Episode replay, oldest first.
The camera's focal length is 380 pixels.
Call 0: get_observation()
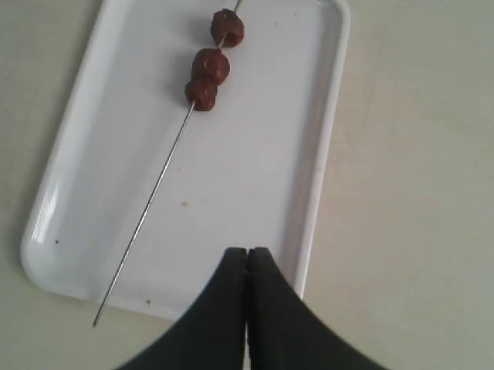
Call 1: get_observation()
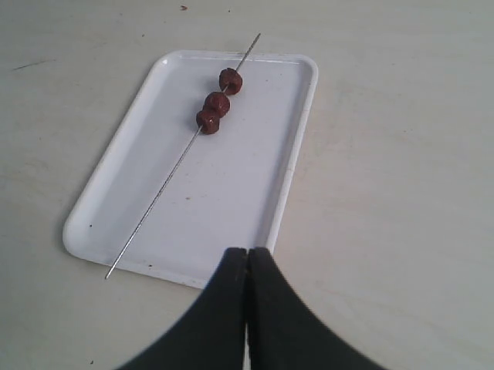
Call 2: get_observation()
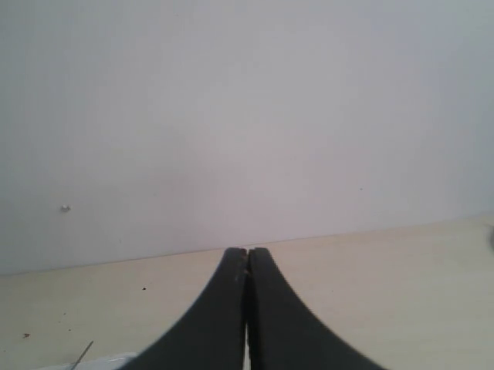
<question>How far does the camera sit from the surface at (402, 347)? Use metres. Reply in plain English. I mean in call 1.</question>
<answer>The camera is 0.253 m from the surface at (402, 347).</answer>
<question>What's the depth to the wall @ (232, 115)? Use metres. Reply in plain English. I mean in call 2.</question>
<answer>Its depth is about 0.642 m.</answer>
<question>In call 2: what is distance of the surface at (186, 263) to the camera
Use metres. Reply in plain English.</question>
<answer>Approximately 0.693 m.</answer>
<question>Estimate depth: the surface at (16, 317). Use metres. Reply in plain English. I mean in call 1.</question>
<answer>The surface at (16, 317) sits about 0.320 m away.</answer>
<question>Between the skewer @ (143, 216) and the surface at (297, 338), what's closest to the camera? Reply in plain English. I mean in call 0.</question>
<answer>The surface at (297, 338).</answer>
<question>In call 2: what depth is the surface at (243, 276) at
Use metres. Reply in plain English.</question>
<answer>The camera is 0.096 m from the surface at (243, 276).</answer>
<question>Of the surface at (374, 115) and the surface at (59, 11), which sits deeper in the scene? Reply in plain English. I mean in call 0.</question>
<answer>The surface at (59, 11).</answer>
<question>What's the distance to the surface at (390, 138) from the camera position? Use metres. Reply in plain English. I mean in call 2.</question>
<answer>It's roughly 0.635 m from the lens.</answer>
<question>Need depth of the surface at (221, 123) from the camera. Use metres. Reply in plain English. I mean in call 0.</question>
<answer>Maybe 0.284 m.</answer>
